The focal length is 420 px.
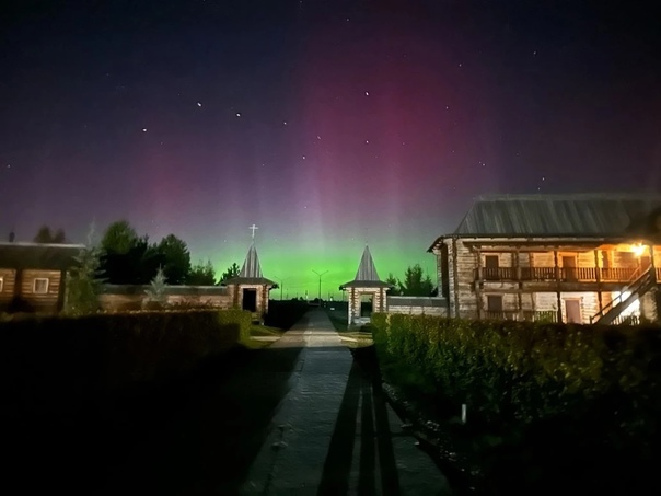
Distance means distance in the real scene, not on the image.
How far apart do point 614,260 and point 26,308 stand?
47.4 m

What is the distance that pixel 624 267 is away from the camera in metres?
29.9

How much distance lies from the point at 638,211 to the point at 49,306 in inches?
1973

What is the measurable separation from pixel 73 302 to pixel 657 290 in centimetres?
3941

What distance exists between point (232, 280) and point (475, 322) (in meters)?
29.1

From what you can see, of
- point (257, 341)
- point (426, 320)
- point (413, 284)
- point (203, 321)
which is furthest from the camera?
point (413, 284)

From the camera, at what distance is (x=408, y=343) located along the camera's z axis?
41.6 feet

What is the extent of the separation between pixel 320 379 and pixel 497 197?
27984 millimetres

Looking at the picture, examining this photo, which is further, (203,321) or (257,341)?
(257,341)

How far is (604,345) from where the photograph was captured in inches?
161

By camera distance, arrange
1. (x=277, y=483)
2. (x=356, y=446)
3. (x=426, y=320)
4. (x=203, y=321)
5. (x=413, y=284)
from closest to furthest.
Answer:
1. (x=277, y=483)
2. (x=356, y=446)
3. (x=426, y=320)
4. (x=203, y=321)
5. (x=413, y=284)

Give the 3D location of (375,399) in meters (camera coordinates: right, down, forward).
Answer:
(1.05, 3.48, 9.75)

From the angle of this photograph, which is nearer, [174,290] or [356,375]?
[356,375]

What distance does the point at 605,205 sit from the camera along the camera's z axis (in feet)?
113

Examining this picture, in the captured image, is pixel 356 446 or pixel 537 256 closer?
pixel 356 446

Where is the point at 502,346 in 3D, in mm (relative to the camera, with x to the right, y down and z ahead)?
(2583, 1476, 6336)

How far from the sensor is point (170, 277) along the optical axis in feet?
204

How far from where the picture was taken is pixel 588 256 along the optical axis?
3133 cm

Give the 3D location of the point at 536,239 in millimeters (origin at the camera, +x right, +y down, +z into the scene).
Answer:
(14796, -628, 30328)

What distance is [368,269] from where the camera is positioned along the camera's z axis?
38.3m

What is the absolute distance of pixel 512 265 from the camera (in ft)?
102

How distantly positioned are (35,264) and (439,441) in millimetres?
42661

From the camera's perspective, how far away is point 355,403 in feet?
30.5
